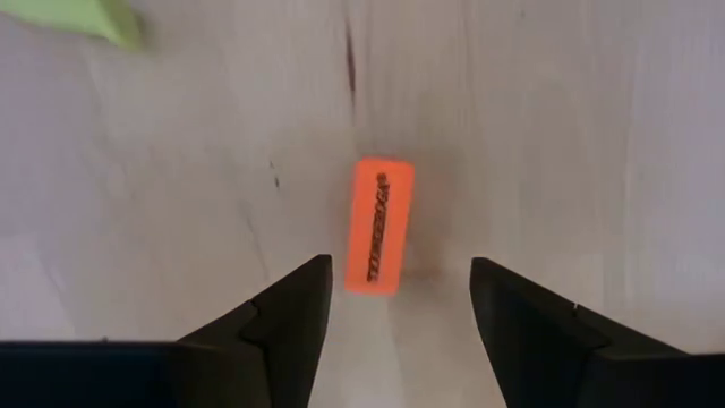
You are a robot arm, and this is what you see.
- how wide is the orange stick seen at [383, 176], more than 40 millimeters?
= no
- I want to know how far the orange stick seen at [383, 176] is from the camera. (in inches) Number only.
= 5.3
